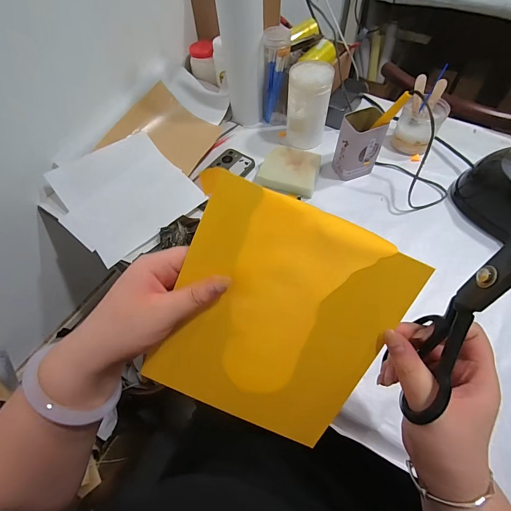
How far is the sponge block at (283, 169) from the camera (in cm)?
59.1
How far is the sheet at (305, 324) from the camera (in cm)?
26.4
